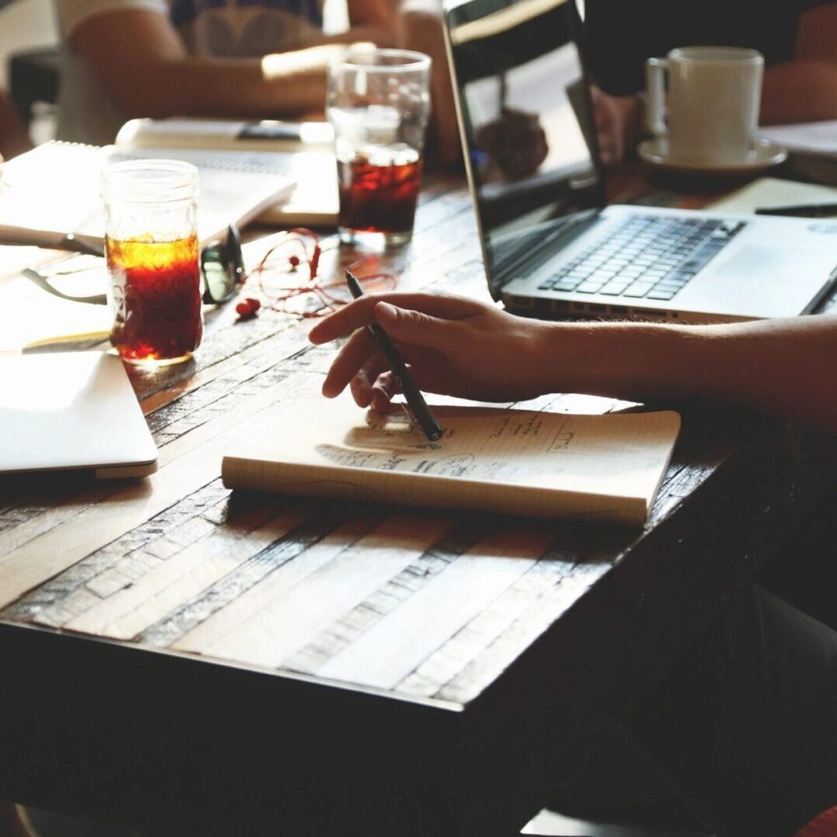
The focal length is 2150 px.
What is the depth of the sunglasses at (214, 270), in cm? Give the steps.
Edge pixels: (28, 277), (244, 261)
True span ≈ 16.6 cm
Span in the image = sqrt((244 - 28)^2 + (277 - 261)^2) = 217 px
Distance = focal length * true span / span in the image = 2150 * 16.6 / 217 = 164.5 cm
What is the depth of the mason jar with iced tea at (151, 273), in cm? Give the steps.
Edge pixels: (149, 159), (155, 362)
True span ≈ 14.3 cm
Span in the image = sqrt((155 - 149)^2 + (362 - 159)^2) = 203 px
Distance = focal length * true span / span in the image = 2150 * 14.3 / 203 = 151.5 cm
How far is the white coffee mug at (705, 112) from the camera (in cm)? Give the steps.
Edge pixels: (646, 105), (760, 105)
True span ≈ 10.4 cm
Span in the image = 760 - 646 = 114 px
Distance = focal length * true span / span in the image = 2150 * 10.4 / 114 = 196.1 cm
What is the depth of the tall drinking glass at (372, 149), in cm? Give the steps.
Edge pixels: (379, 48), (374, 251)
True span ≈ 17.1 cm
Span in the image = sqrt((379 - 374)^2 + (251 - 48)^2) = 203 px
Distance = focal length * true span / span in the image = 2150 * 17.1 / 203 = 181.1 cm
